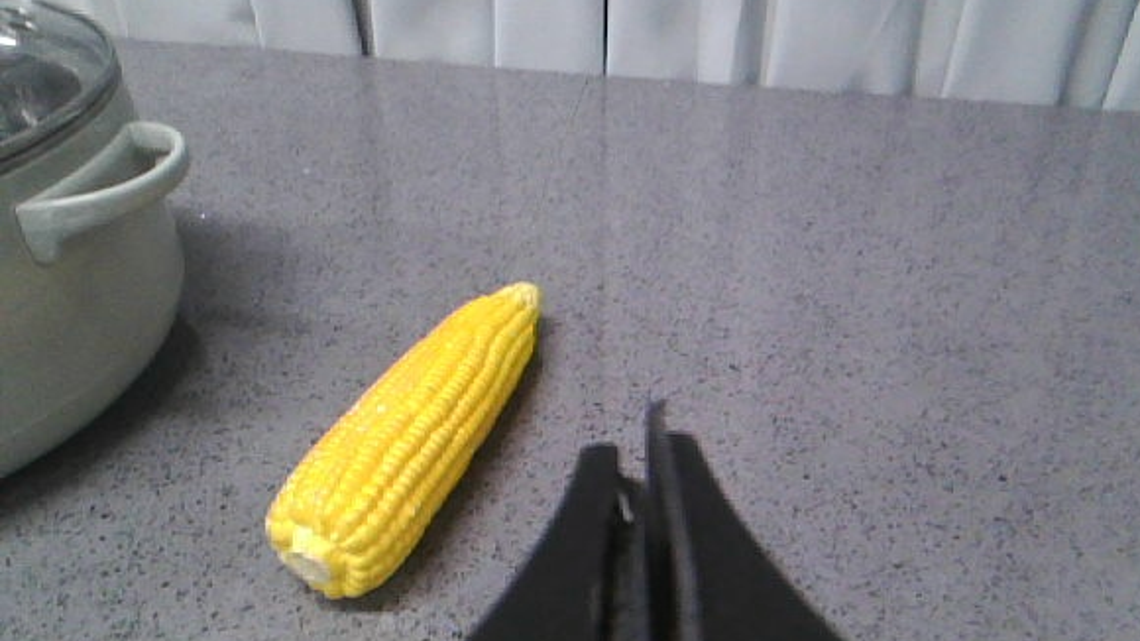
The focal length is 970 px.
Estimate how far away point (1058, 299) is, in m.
0.530
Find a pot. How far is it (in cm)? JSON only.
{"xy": [89, 174], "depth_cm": 36.5}
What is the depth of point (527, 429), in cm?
43.1
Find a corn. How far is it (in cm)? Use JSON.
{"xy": [360, 500], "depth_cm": 33.5}
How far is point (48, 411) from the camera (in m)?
0.377
